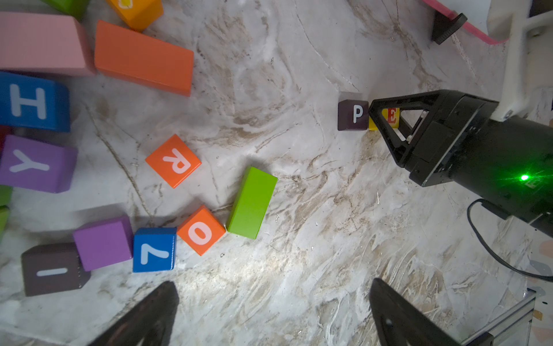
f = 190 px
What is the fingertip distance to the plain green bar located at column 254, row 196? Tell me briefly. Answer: I'd put it at 9.3 cm.
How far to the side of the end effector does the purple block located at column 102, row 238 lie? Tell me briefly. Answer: Approximately 12.5 cm to the left.
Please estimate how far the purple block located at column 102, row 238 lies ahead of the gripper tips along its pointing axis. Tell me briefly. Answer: Around 4.6 cm forward.
